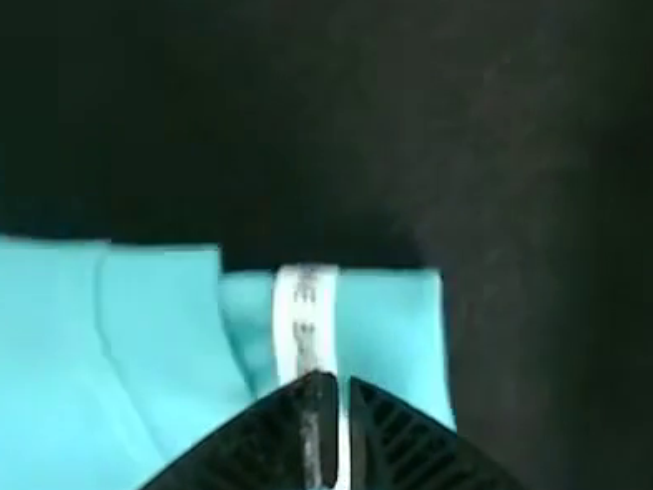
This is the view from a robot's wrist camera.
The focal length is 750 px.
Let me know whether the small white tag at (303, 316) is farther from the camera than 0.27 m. no
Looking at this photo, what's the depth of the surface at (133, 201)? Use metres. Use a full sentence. The scene depth at the surface at (133, 201) is 0.146 m.
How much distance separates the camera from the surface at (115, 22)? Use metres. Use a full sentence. The surface at (115, 22) lies at roughly 0.140 m from the camera.
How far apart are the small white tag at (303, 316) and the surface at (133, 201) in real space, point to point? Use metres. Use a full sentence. distance from the small white tag at (303, 316) to the surface at (133, 201) is roughly 0.038 m
